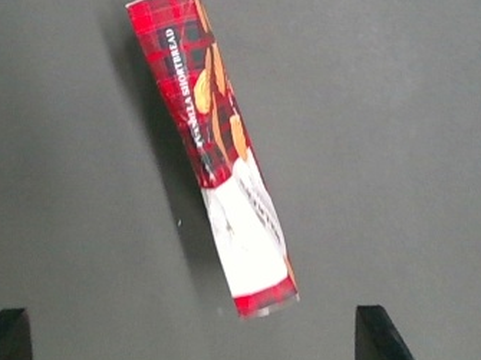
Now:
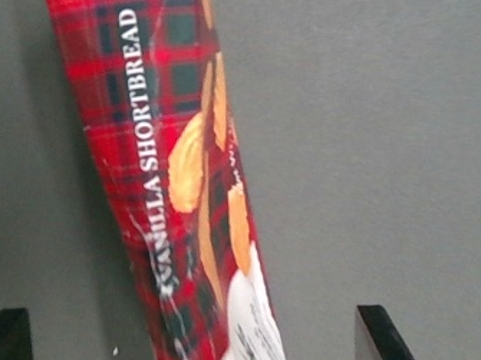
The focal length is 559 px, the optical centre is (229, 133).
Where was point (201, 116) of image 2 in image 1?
[207, 72]
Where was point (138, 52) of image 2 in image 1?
[175, 46]
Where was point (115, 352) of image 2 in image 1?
[179, 223]
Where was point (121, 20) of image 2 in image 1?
[167, 34]
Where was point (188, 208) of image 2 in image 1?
[205, 111]
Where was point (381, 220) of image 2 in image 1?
[324, 129]
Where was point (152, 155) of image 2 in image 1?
[186, 88]
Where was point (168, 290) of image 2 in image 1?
[200, 144]
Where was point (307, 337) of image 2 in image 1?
[290, 204]
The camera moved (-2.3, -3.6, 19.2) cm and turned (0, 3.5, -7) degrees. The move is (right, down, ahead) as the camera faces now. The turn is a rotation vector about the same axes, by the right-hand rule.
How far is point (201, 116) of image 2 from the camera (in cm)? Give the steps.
Same point in image 1: (207, 72)
Lens distortion: small
Without the rotation = (207, 72) rotated by (0, -3.5, 7) degrees = (180, 67)
Parallax in y = 67 − 116 = -49 px
Pixels from centre = 67 − 133 = -66 px
Depth = (focal length × move down − pixels from centre × move ahead) / parallax = (559 × (-3.6) − (-66) × 19.2) / (-49) = (-2012.4 − (-1267.2)) / (-49) = -745.2 / (-49) = 15.2 cm
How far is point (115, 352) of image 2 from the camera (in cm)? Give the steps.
Same point in image 1: (179, 223)
Lens distortion: small
Without the rotation = (179, 223) rotated by (0, -3.5, 7) degrees = (134, 215)
Parallax in y = 215 − 352 = -137 px
Pixels from centre = 215 − 133 = 82 px
Depth = (focal length × move down − pixels from centre × move ahead) / parallax = (559 × (-3.6) − 82 × 19.2) / (-137) = (-2012.4 − 1574.4) / (-137) = -3586.8 / (-137) = 26.2 cm
